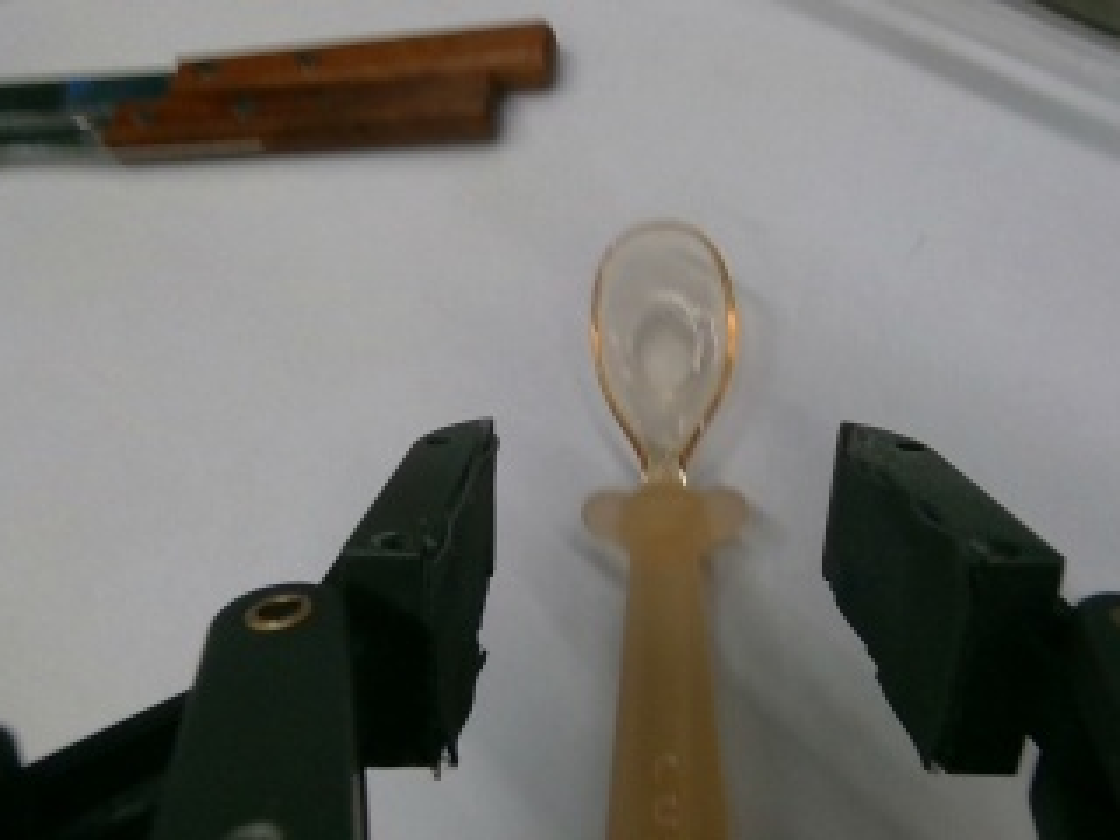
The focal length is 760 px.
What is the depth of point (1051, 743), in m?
0.066
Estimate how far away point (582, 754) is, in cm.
11.8
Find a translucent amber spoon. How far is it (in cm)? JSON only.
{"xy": [663, 292], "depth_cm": 15.5}
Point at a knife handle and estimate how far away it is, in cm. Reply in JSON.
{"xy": [509, 54], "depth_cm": 17.8}
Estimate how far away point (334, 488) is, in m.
0.143
